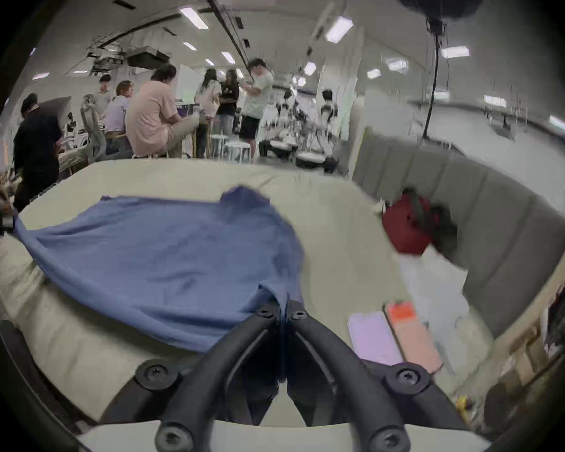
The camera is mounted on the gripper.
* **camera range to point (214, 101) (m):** 2.004
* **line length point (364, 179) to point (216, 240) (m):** 0.856
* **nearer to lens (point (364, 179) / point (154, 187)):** point (154, 187)
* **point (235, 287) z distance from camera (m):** 0.277
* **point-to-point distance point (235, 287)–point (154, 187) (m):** 0.544
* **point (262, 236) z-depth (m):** 0.398
